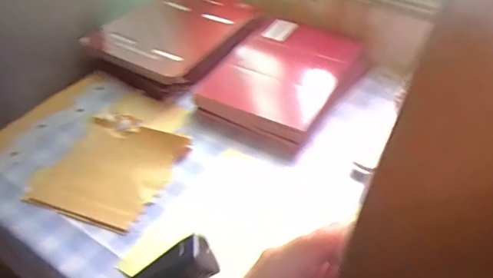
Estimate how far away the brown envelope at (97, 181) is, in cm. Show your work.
Edge pixels: (23, 198), (189, 139)
Real size: about 22.7 cm
Size in pixels = sqrt((189 - 23)^2 + (198 - 139)^2) = 176 px
Focal length: about 430 px
Distance = focal length * real size / size in pixels = 430 * 22.7 / 176 = 55.5 cm
